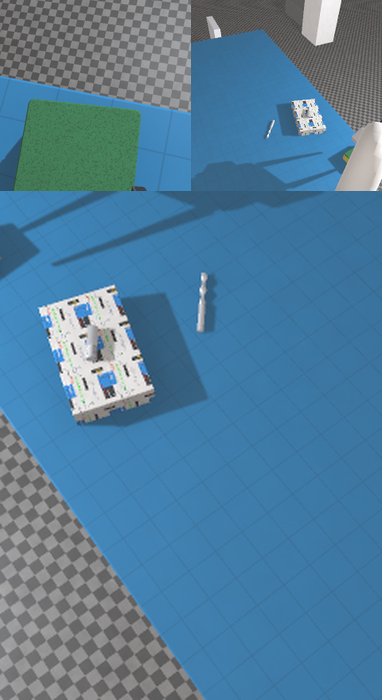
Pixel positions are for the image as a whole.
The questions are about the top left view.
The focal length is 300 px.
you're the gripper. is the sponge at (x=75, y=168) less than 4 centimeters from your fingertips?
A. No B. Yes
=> B. Yes
